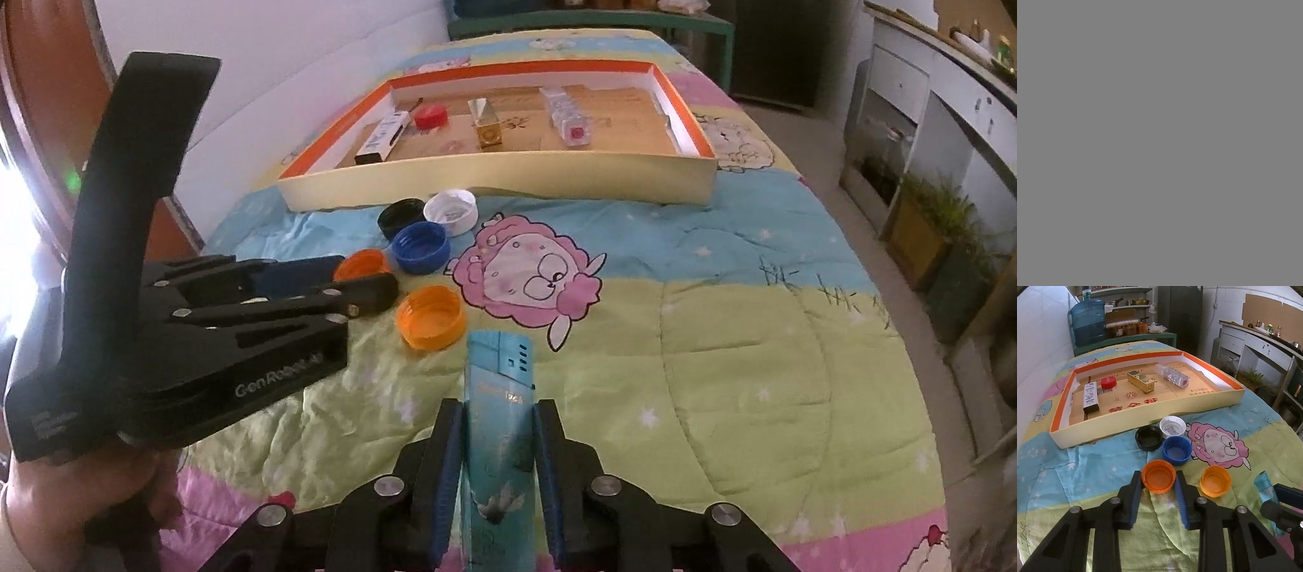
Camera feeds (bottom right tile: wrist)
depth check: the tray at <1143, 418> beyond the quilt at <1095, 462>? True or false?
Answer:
true
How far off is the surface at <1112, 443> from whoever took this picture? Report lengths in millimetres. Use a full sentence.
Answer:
The camera is separated from the surface at <1112, 443> by 148 mm.
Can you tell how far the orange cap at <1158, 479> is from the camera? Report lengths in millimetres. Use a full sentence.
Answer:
The range from the camera to the orange cap at <1158, 479> is 117 mm.
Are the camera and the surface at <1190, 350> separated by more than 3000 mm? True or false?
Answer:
false
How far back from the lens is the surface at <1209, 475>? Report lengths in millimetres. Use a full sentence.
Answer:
The surface at <1209, 475> has a depth from the camera of 121 mm.
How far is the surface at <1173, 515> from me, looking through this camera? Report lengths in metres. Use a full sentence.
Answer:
From the viewpoint of this photo, the surface at <1173, 515> is 0.098 m away.
